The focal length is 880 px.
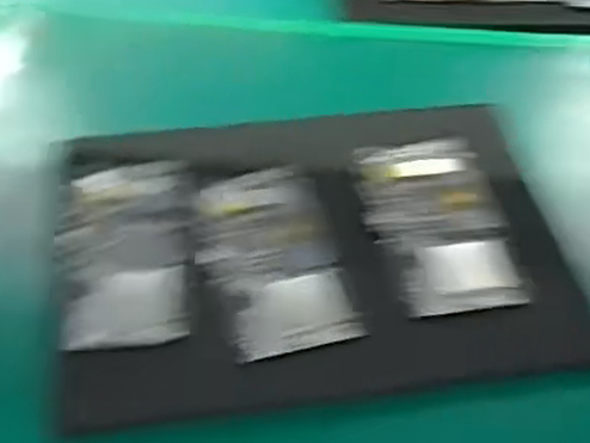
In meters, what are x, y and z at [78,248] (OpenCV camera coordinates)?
(-0.142, 0.018, 0.576)

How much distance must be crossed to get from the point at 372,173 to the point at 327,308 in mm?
122

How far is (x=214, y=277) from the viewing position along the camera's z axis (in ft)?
1.858

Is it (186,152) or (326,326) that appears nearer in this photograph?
(326,326)

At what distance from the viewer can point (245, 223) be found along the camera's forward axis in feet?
1.960

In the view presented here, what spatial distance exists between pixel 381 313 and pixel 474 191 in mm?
114

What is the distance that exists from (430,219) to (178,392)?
0.206m

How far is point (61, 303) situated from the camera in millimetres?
556

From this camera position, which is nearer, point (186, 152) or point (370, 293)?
point (370, 293)

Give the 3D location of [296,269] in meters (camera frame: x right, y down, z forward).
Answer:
(0.001, 0.031, 0.568)

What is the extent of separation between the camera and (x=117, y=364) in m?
0.534

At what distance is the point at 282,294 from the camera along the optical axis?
55.2 cm

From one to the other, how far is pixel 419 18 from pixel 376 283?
1.146 feet

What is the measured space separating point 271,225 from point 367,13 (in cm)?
32.5

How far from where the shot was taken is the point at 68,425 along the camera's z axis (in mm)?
535

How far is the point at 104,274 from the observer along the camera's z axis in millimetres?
566

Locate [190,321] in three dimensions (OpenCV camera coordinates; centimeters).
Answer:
(-6.5, 6.2, 54.6)

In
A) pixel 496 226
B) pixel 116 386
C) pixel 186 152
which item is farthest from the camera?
pixel 186 152

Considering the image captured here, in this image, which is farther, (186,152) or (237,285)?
(186,152)

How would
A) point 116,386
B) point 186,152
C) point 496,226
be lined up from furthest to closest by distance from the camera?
point 186,152, point 496,226, point 116,386

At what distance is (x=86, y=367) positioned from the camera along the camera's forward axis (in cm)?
53.4

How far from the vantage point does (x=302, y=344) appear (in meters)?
0.541

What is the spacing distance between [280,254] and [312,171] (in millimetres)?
79
